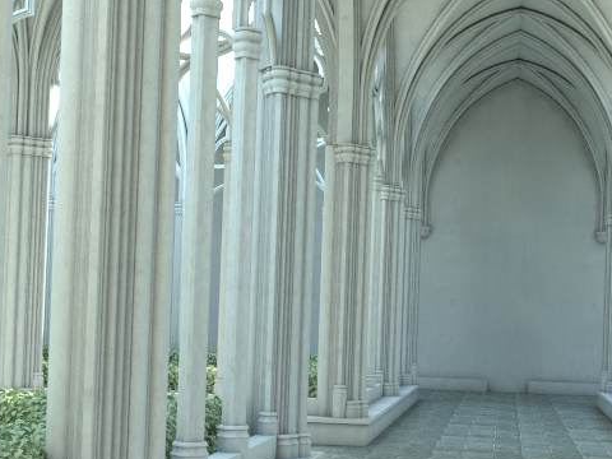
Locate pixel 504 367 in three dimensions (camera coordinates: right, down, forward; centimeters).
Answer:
(489, 341, 2749)

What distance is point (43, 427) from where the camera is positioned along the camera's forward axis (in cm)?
815

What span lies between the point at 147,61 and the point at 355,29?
368 inches

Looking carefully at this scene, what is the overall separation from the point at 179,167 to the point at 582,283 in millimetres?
10120

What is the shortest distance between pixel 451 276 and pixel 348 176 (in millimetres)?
12994

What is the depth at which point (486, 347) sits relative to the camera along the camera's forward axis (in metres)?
27.6

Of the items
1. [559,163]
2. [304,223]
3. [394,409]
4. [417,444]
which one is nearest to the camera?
[304,223]

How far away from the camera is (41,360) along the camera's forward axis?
1630 cm

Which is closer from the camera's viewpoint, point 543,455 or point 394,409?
point 543,455

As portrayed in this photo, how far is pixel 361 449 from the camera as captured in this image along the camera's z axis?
14634 mm

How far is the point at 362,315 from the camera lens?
15.5 meters

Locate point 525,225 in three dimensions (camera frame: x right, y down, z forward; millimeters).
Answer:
(5440, -124, 27689)

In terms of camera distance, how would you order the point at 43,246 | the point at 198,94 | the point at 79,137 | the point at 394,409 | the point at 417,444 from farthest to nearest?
the point at 394,409, the point at 43,246, the point at 417,444, the point at 198,94, the point at 79,137

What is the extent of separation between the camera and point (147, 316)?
21.0ft

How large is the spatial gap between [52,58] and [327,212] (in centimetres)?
448

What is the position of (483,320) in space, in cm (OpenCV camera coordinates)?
(440, 225, 2767)

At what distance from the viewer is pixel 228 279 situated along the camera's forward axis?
9439 mm

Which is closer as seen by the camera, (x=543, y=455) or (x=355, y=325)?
(x=543, y=455)

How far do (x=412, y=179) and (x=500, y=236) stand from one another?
16.8ft

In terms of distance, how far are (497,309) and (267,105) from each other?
57.8ft

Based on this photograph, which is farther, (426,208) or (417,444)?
(426,208)

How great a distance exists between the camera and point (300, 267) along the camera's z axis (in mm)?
10947

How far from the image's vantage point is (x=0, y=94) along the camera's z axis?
4937 millimetres
